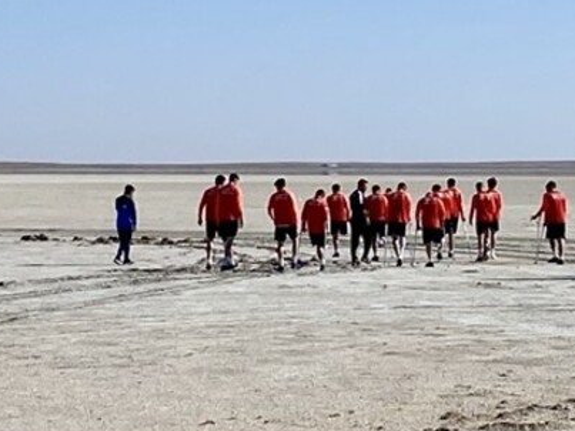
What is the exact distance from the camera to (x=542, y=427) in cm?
1357

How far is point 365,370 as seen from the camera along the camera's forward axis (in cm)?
1689

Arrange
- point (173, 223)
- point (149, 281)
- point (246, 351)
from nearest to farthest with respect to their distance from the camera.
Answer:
1. point (246, 351)
2. point (149, 281)
3. point (173, 223)

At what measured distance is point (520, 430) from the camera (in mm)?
13397

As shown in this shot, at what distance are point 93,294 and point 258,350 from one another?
24.3 feet

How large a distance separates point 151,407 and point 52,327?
260 inches

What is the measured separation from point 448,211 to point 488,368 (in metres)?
15.8

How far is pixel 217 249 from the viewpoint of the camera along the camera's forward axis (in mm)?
36471

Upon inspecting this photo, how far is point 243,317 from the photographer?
22.2 meters

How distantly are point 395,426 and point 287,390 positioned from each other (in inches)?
84.1

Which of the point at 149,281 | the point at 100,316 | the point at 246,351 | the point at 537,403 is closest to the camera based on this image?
the point at 537,403

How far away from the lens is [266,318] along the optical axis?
21.9 m

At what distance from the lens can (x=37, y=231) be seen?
45908 mm

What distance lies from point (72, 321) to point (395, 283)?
6.87 m

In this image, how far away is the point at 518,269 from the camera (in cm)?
3063

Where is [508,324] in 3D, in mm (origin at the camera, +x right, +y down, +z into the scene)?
(2493, 1235, 21138)

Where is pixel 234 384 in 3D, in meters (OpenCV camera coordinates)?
(-0.44, 1.43, 16.05)

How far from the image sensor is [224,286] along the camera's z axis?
88.9ft

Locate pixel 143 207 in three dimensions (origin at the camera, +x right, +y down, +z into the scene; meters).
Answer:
(-4.92, -0.28, 65.22)

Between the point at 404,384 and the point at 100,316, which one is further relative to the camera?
the point at 100,316

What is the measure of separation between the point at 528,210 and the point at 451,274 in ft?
108

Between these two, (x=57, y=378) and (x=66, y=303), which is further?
(x=66, y=303)
